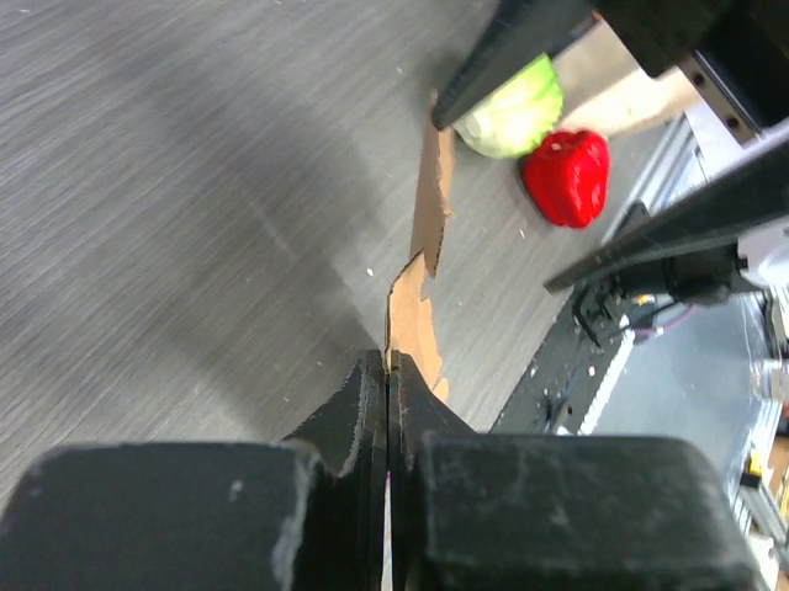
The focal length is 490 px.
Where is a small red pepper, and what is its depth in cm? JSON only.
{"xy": [565, 172], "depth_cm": 44.4}
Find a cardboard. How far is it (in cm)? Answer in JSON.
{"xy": [409, 310], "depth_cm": 15.6}
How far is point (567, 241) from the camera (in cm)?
52.7
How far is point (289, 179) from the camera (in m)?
0.340
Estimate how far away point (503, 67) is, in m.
0.173
